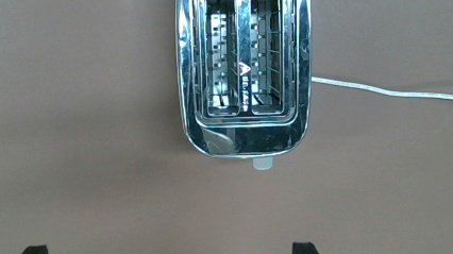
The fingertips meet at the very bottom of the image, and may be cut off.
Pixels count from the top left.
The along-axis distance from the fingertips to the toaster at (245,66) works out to 13.1 inches.
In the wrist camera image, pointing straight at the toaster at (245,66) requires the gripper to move up.
